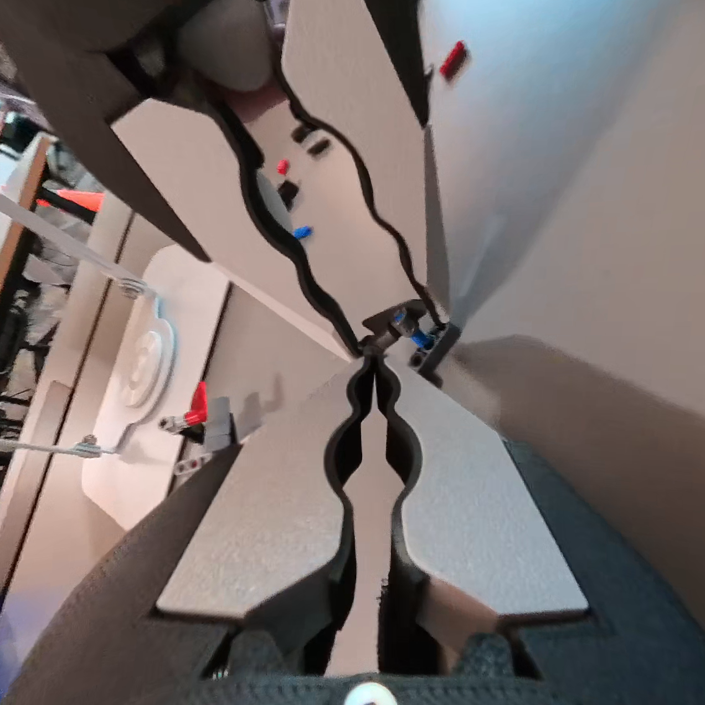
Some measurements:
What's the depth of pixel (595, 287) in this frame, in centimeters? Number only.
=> 14.2
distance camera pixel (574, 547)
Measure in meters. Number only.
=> 0.067
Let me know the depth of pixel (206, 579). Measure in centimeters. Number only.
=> 6.5
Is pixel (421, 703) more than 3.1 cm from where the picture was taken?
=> Yes.
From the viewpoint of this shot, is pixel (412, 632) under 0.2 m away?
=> Yes.
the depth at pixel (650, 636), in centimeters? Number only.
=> 5.4
